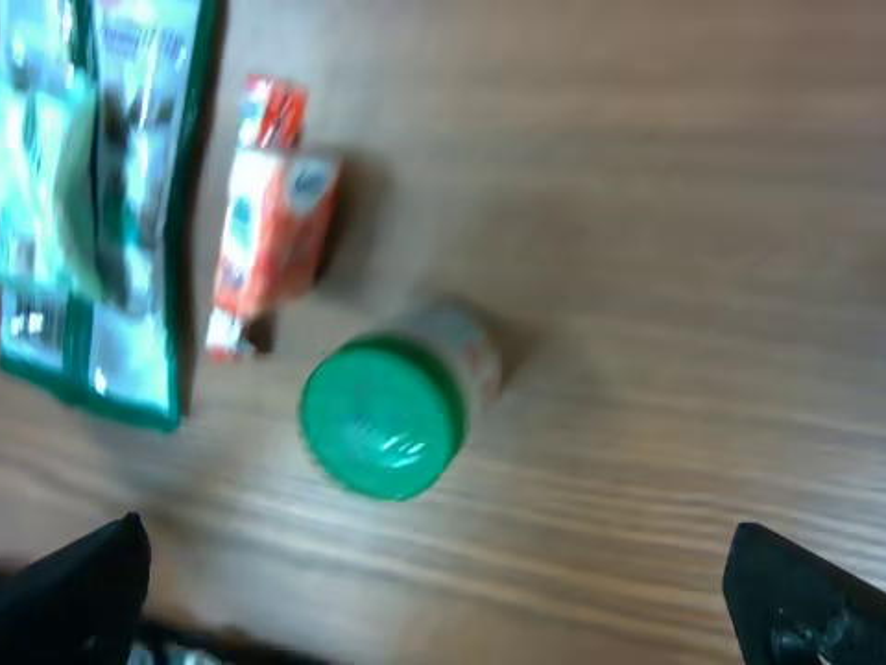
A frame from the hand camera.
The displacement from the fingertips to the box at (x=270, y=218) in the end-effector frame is 7.3 cm left, 0.9 cm up and 18.1 cm forward.
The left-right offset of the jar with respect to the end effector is 2.1 cm left.
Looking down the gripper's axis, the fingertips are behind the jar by 12.3 cm.
